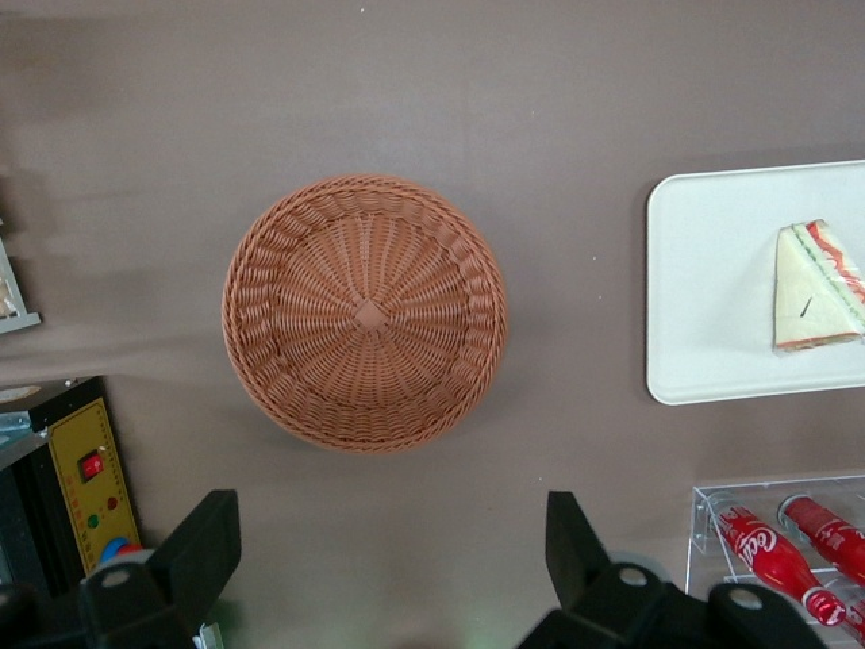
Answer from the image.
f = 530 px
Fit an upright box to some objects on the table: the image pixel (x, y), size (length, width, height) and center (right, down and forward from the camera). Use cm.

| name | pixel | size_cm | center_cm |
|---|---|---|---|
| round wicker basket | [362, 314] | [28.3, 28.1, 5.7] | [-7.1, -1.0, 56.8] |

